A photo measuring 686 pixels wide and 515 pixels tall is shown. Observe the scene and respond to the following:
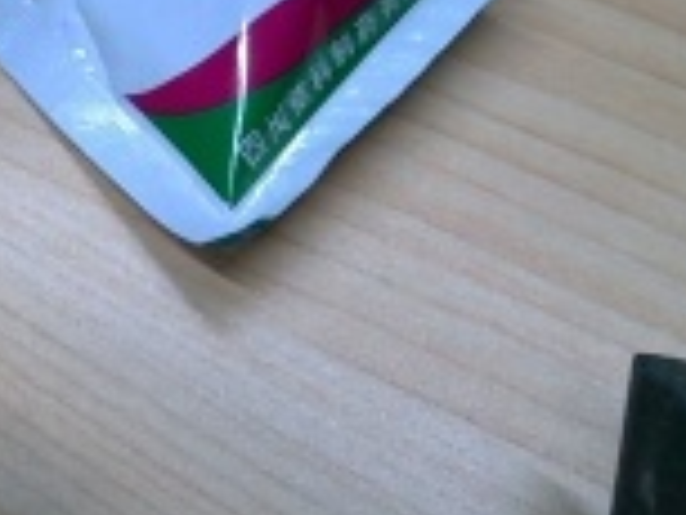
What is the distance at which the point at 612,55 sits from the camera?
15.5 centimetres

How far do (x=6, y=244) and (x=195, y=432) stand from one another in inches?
1.43

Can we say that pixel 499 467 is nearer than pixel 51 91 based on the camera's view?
Yes

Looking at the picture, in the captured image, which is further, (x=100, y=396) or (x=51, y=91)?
(x=51, y=91)

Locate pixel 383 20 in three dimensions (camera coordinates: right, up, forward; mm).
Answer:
(5, 32, 140)

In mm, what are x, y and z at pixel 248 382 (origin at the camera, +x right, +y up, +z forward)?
(-11, -15, 116)

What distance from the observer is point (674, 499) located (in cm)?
8.4

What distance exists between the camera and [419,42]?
0.140m

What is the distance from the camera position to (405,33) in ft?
0.463

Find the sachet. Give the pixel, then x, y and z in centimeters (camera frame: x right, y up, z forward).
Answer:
(217, 2), at (-1.7, 3.3, 13.0)

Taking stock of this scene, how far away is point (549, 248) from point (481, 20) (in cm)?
4.2

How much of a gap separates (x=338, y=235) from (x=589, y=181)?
36 mm

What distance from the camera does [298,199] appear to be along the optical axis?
5.21 inches

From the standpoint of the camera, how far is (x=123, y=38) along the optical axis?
0.136 m

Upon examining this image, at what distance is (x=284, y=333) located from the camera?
0.394ft

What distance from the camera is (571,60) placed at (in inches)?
6.02
